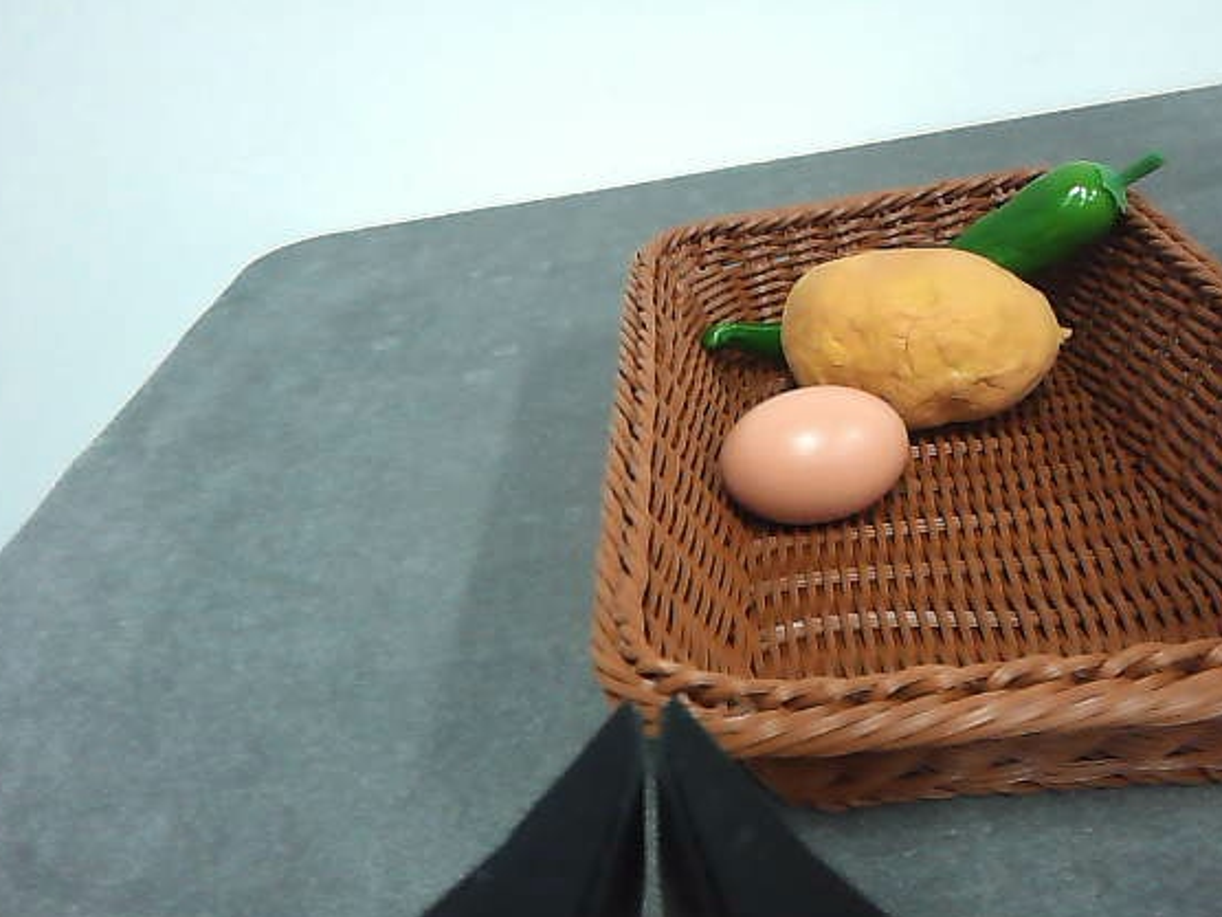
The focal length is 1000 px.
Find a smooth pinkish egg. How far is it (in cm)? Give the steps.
Position in the image: (812, 454)
Endpoints: (723, 466), (908, 443)
Size in pixels = sqrt((908 - 723)**2 + (466 - 443)**2) = 186 px
True size ~ 5.9 cm
Depth = focal length * true size / size in pixels = 1000 * 5.9 / 186 = 31.7 cm
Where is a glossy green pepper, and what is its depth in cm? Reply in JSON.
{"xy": [1053, 214], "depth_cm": 36.4}
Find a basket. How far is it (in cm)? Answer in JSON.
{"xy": [987, 700], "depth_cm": 19.0}
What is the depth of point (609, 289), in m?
0.555
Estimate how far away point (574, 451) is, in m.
0.411
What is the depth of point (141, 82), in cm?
65.4
